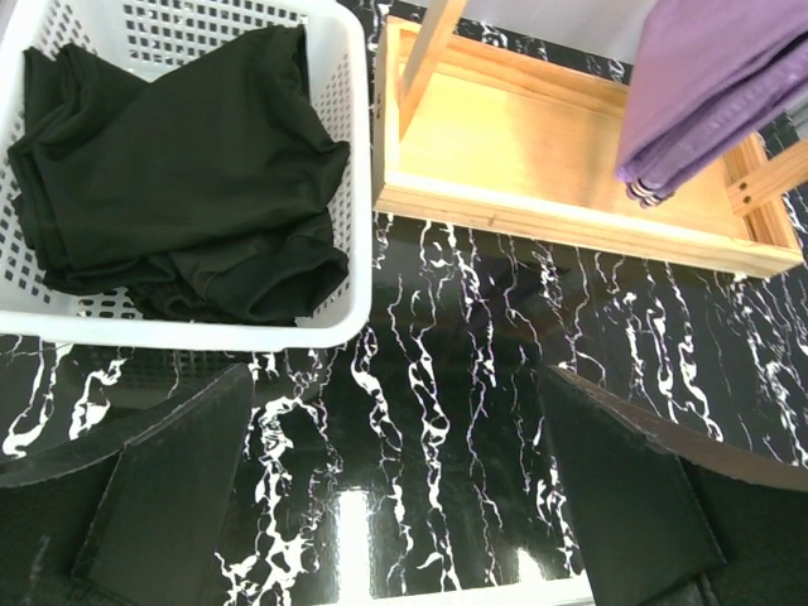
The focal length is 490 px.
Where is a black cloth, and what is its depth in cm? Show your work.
Position in the image: (190, 183)
Edges: (19, 198), (343, 168)
Size in pixels = sqrt((343 - 19)^2 + (198 - 168)^2) = 325 px
Real size ≈ 22.3 cm
Distance = focal length * real size / size in pixels = 490 * 22.3 / 325 = 33.6 cm
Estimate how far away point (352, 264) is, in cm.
37.6
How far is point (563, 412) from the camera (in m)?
0.128
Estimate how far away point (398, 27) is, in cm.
56.3
